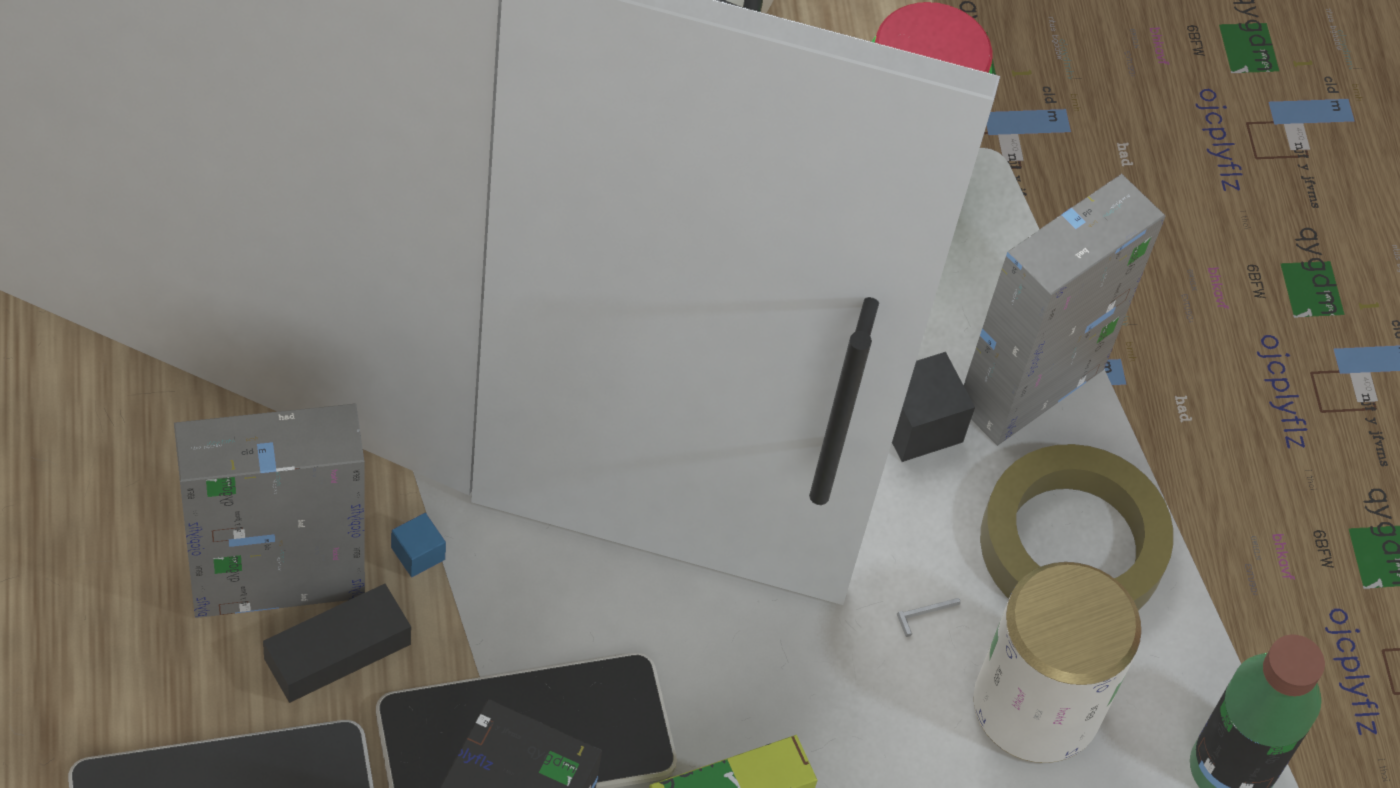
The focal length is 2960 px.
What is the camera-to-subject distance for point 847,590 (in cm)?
169.1

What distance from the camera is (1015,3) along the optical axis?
10.413 ft

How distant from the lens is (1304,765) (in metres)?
2.735

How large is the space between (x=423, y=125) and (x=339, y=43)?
59mm

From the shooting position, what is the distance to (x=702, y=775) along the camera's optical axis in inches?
61.58

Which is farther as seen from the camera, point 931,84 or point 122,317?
point 122,317

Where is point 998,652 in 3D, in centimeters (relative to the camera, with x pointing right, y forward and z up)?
(16.3, 161.6, -14.1)

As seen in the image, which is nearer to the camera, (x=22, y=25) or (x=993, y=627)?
(x=22, y=25)

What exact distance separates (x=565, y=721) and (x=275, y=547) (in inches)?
7.40

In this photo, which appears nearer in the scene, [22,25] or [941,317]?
[22,25]

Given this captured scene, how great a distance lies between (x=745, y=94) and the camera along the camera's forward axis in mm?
1337

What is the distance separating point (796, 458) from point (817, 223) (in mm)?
215

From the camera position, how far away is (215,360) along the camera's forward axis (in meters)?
1.723

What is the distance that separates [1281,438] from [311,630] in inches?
59.09

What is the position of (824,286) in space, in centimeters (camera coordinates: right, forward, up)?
(6.1, 144.6, 5.3)

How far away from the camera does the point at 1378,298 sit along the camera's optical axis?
3.018 metres

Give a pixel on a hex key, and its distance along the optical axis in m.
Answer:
[923, 611], 1.709 m

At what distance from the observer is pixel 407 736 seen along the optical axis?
1632 millimetres
